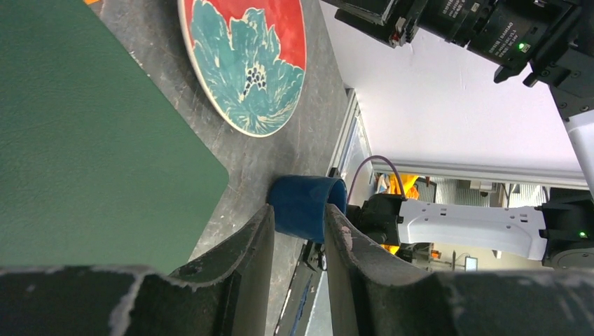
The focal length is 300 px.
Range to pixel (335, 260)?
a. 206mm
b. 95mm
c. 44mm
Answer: b.
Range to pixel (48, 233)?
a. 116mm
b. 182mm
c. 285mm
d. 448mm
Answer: b.
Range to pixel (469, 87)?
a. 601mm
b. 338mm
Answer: a.
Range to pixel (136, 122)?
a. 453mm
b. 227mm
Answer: b.
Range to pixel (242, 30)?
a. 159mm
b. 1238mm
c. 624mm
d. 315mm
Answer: d.
